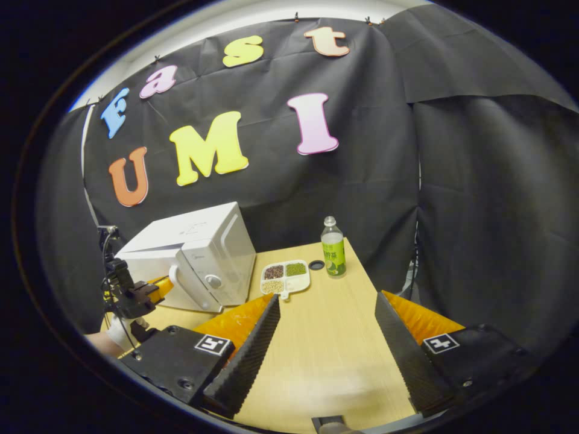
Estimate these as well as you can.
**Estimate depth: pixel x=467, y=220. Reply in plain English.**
The estimated depth of pixel x=467, y=220 from the camera is 452 mm.

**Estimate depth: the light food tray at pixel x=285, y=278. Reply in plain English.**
The estimated depth of the light food tray at pixel x=285, y=278 from the camera is 569 mm.

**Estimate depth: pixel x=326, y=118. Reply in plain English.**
The estimated depth of pixel x=326, y=118 from the camera is 664 mm.

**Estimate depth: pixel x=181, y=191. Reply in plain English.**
The estimated depth of pixel x=181, y=191 from the camera is 794 mm.

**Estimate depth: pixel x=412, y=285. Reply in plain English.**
The estimated depth of pixel x=412, y=285 from the camera is 962 mm.

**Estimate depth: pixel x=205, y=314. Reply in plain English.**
The estimated depth of pixel x=205, y=314 from the camera is 481 mm.

